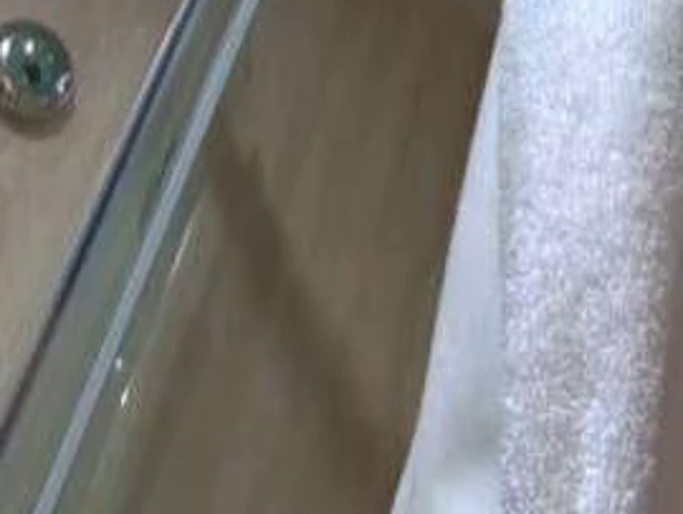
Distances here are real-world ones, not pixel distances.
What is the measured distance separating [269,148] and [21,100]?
0.898ft

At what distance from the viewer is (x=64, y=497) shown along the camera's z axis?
1.687ft

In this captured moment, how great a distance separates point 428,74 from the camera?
47.18 inches

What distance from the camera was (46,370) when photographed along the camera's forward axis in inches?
22.09

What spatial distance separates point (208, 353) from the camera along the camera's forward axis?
1003 mm

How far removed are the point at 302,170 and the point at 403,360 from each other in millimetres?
224

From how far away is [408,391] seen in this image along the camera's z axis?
1.08 meters

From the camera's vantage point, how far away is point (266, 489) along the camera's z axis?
1.00 meters

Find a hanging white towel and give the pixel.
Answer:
[621, 213]

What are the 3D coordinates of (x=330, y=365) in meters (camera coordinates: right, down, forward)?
(-0.009, 0.103, 1.056)

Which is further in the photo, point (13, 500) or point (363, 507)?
point (363, 507)

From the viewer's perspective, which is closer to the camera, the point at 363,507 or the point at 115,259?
the point at 115,259

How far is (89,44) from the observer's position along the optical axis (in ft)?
3.57

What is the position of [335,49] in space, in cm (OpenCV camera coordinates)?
(-0.1, -20.7, 114.9)

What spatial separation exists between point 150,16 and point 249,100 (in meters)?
0.15

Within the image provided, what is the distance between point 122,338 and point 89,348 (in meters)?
0.02

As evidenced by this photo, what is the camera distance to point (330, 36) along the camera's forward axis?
3.777 ft
